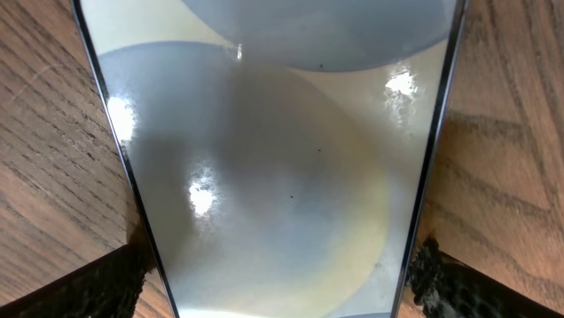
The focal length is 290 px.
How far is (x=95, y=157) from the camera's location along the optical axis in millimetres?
79

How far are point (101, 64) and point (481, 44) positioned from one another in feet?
0.281

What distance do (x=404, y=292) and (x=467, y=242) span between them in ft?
0.093

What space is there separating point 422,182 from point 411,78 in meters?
0.030

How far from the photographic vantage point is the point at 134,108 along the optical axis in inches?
2.68

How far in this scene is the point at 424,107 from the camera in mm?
67

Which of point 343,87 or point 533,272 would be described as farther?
point 533,272

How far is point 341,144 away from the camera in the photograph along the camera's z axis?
2.80 inches

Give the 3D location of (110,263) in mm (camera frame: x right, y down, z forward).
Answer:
(-47, 29, 79)

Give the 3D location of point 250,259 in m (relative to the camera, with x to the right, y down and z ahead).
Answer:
(-0.009, 0.030, 0.087)

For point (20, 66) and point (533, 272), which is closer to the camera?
point (20, 66)

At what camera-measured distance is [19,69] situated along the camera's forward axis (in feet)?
0.226

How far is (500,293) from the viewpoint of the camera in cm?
6.3

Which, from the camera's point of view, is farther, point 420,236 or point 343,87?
point 420,236

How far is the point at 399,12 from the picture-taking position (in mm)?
58

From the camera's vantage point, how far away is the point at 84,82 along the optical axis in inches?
2.76

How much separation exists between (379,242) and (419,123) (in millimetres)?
36

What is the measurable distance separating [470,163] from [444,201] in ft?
0.042

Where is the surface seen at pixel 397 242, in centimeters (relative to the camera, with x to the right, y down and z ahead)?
(3.4, 2.5, 8.5)

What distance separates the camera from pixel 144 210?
3.19 inches

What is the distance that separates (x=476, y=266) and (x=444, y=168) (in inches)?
1.70
